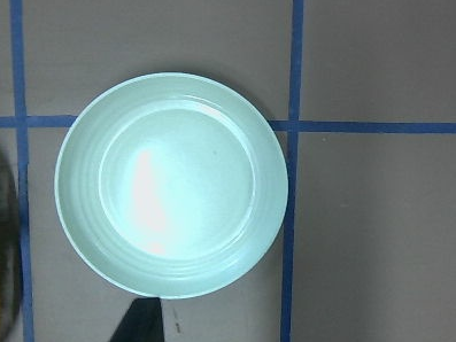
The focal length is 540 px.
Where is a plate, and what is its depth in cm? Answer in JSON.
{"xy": [172, 183], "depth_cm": 48.3}
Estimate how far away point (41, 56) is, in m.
0.464
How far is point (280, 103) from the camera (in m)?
0.489
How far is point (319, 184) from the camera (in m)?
0.503
